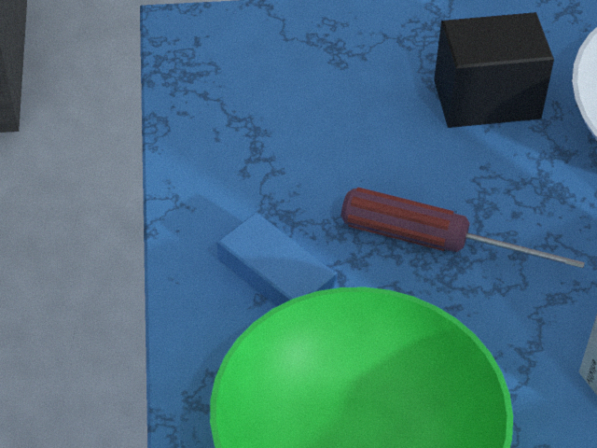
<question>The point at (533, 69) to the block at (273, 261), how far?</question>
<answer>0.20 meters</answer>
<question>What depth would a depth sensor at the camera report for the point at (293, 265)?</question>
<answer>0.73 meters</answer>
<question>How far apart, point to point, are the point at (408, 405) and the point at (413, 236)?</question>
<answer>0.11 meters</answer>
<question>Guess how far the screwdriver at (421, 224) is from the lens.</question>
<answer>0.74 meters</answer>
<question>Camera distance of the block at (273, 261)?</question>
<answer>0.73 meters</answer>
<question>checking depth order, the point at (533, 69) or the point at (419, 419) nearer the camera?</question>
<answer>The point at (419, 419)</answer>
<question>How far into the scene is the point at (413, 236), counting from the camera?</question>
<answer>0.75 meters</answer>
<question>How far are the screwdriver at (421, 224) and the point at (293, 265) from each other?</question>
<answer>0.08 meters</answer>
